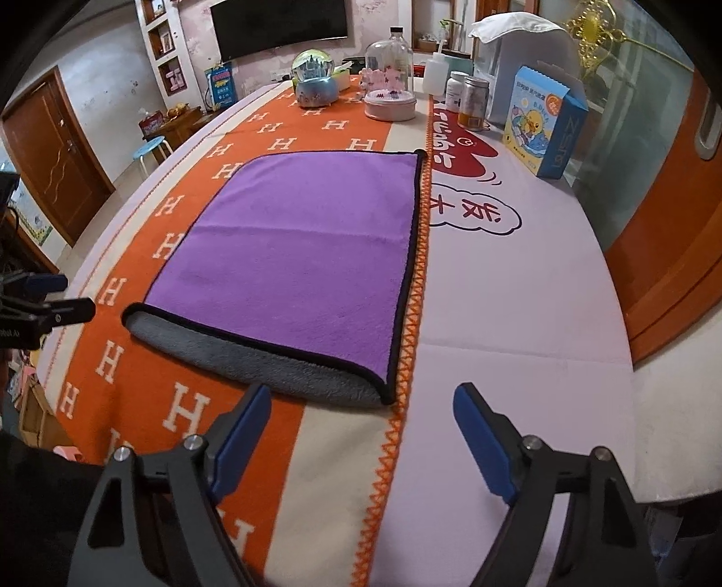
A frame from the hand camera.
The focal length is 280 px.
Input: Along the viewing direction, how far away is the blue duck box? Use a full sentence.
Output: The estimated depth of the blue duck box from the camera is 29cm.
Input: How much farther from the viewer is the spot at pixel 409,109 than the spot at pixel 491,227? Use a full sentence.
Output: The distance from the camera to the spot at pixel 409,109 minus the distance to the spot at pixel 491,227 comes out to 14cm.
Input: Which one is deeper in the image, the spot at pixel 268,347 or the spot at pixel 495,250? Use a full sentence.
Output: Of the spot at pixel 495,250 and the spot at pixel 268,347, the one with the larger depth is the spot at pixel 495,250.
